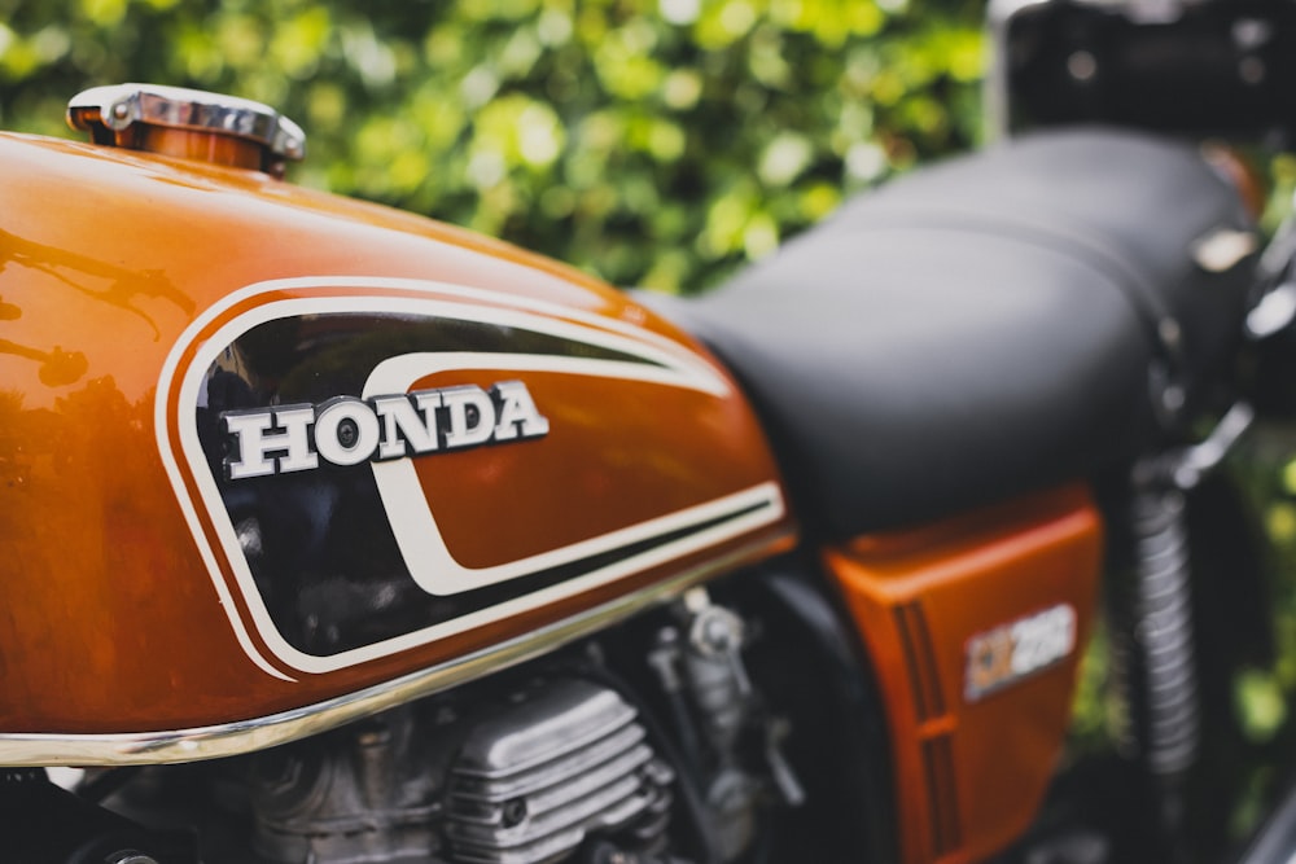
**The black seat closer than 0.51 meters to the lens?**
no

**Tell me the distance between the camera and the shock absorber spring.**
1.268 meters

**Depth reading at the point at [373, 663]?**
0.824 meters

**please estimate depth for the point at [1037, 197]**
1.239 meters

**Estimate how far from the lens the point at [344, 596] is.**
0.814 meters

